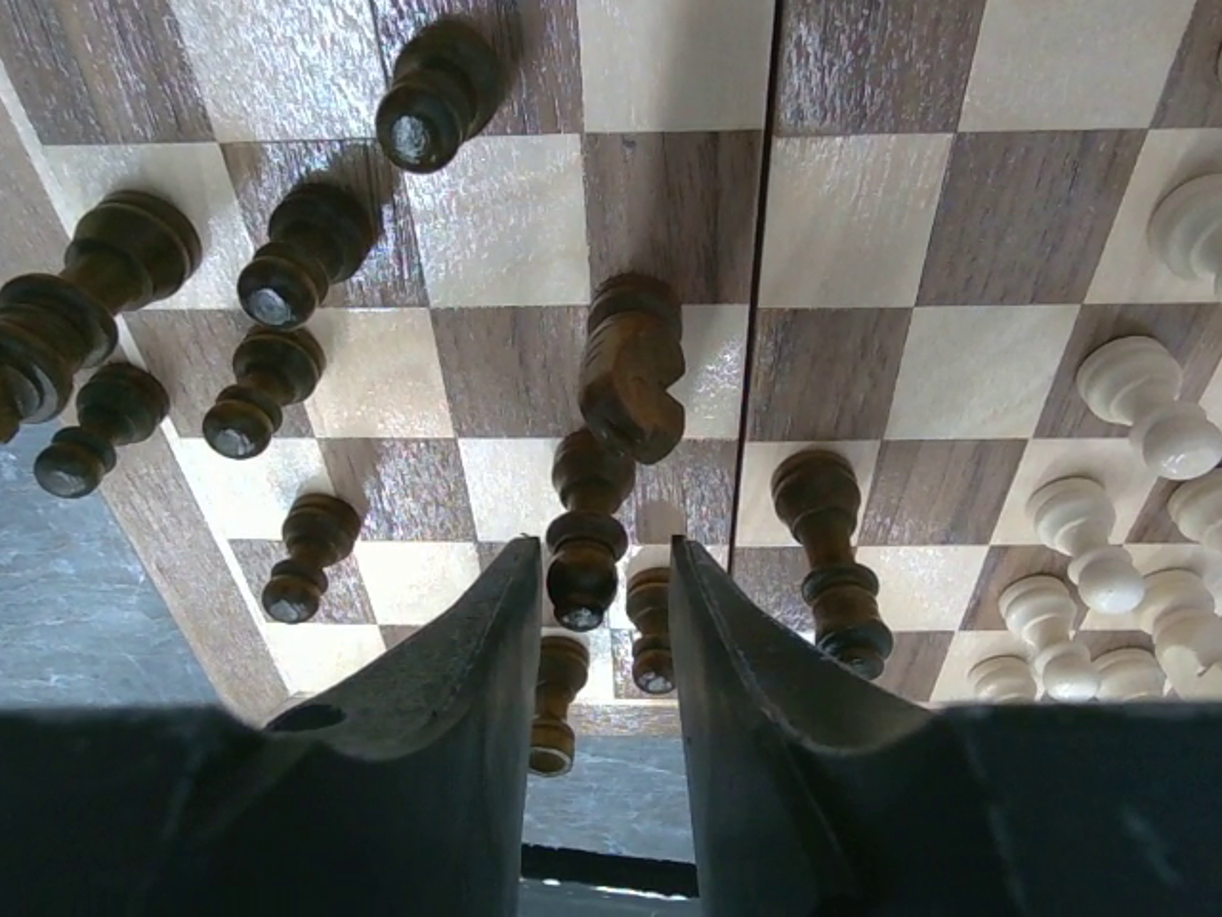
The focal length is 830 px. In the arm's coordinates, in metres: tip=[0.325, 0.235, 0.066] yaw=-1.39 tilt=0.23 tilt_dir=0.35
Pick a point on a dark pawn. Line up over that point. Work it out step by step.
Dark pawn: pixel (121, 396)
Going straight down, the gripper lands at: (606, 514)
Error right in the picture: about -0.093 m
Error up in the picture: about 0.020 m
Picture right, in the arm's axes = (cos(yaw), sin(yaw)) = (cos(-1.39), sin(-1.39)) = (0.180, -0.984)
Picture up, in the arm's axes = (-sin(yaw), cos(yaw)) = (0.984, 0.180)
Move = error right * picture right + error up * picture up = -0.093 * (0.180, -0.984) + 0.020 * (0.984, 0.180) = (0.003, 0.095) m
Goal = tip + move = (0.325, 0.235) + (0.003, 0.095) = (0.328, 0.330) m
Distance to move = sqrt(0.003^2 + 0.095^2) = 0.095 m
Lined up to begin with (within 0.02 m)? 0.095 >= 0.02, so no
